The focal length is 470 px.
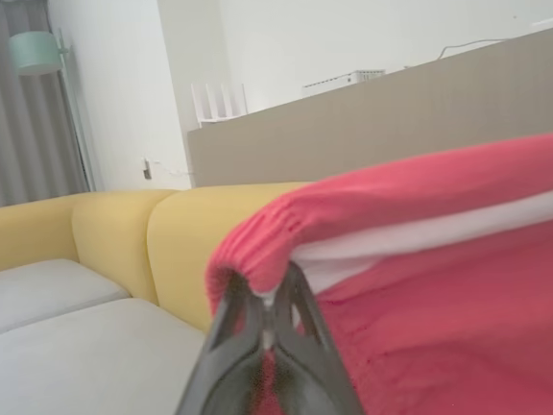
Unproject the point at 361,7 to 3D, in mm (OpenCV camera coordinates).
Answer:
(247, -584, 1404)

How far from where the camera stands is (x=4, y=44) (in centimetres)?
331.0

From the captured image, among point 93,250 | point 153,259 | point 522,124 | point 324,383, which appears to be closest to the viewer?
point 324,383

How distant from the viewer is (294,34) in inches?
65.94

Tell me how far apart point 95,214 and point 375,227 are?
7.166ft

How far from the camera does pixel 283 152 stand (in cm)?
140.0

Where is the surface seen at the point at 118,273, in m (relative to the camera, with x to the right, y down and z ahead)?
(-0.658, 0.275, 1.923)

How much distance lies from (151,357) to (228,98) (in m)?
1.27

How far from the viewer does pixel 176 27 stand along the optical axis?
1927 mm

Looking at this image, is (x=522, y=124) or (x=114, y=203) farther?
(x=114, y=203)

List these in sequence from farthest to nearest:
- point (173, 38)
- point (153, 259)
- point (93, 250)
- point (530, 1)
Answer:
point (93, 250)
point (173, 38)
point (153, 259)
point (530, 1)

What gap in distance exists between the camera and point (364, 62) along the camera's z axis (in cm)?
143.6

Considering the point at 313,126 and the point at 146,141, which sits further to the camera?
the point at 146,141

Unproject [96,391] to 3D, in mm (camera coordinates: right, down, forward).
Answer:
(-345, 353, 866)

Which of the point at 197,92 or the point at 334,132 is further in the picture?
the point at 197,92

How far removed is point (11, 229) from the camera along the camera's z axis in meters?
2.54

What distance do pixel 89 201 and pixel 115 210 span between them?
1.922 feet

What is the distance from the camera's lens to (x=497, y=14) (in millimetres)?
1083

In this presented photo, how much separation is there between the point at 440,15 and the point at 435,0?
43mm

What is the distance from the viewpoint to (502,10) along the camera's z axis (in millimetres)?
1071

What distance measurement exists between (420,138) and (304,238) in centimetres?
93.9

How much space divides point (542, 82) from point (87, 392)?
3.203ft

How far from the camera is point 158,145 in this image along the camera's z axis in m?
2.17
